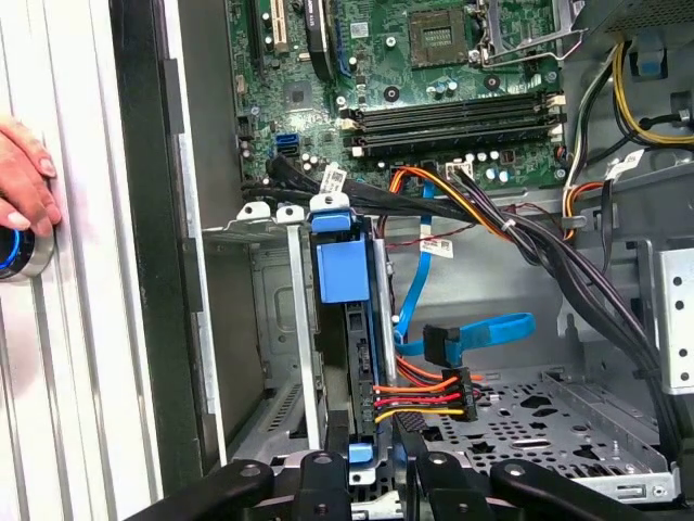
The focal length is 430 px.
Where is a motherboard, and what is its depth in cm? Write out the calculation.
Position in the image: (372, 87)
Edges: (235, 94), (560, 94)
Span in pixels = 560 - 235 = 325 px
Actual span: about 23.9 cm
Distance from the camera = focal length * actual span / span in pixels = 430 * 23.9 / 325 = 31.6 cm
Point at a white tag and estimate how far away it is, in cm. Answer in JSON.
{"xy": [632, 160], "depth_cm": 24.4}
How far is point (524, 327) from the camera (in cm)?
19.4
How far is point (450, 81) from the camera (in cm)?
32.2
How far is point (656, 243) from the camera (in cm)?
23.0
